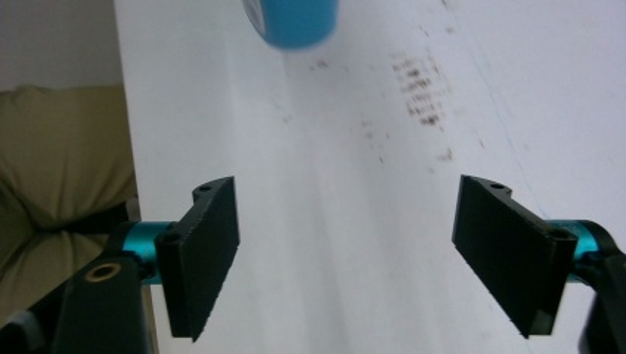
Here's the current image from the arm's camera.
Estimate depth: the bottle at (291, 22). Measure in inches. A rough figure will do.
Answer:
Its depth is about 7 inches.
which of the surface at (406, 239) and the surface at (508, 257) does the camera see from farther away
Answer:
The surface at (406, 239) sits farther back.
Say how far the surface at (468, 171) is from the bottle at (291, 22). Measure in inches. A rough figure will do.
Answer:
Looks like 7 inches.
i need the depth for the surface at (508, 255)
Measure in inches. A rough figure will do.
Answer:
3 inches.
